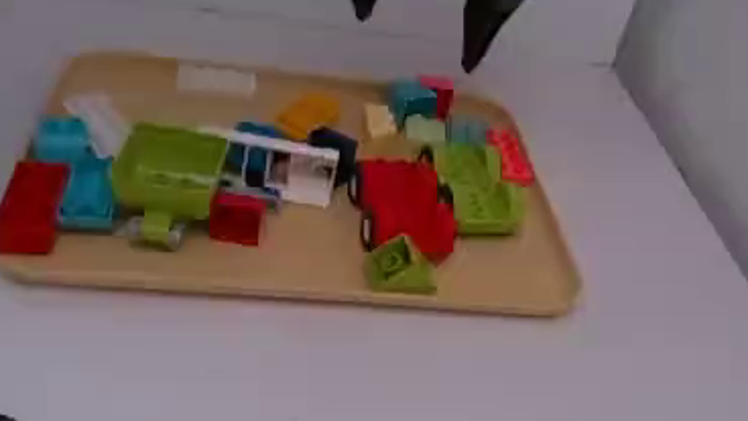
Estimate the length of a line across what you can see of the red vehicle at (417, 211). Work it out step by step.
Actual span ≈ 6.3 cm
Opposite edges: (362, 211), (452, 211)
Apparent span = 452 − 362 = 90 px
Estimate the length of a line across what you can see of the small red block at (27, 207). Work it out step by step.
Actual span ≈ 3.2 cm
Opposite edges: (1, 203), (55, 213)
Apparent span = √((55 − 1)² + (213 − 203)²) = 55 px
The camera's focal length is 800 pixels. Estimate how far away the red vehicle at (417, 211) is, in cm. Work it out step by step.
Depth = focal length × actual span ÷ apparent span = 800 × 6.3 ÷ 90 = 56.0 cm
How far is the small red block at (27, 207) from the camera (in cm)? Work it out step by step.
Depth = focal length × actual span ÷ apparent span = 800 × 3.2 ÷ 55 = 46.5 cm
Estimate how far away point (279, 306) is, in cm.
48.7
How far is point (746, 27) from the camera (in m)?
0.691
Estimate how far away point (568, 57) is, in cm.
87.6
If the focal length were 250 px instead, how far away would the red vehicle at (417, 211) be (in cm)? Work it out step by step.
Depth = focal length × actual span ÷ apparent span = 250 × 6.3 ÷ 90 = 17.5 cm
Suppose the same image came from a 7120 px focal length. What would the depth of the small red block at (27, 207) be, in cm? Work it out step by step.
Depth = focal length × actual span ÷ apparent span = 7120 × 3.2 ÷ 55 = 414.3 cm
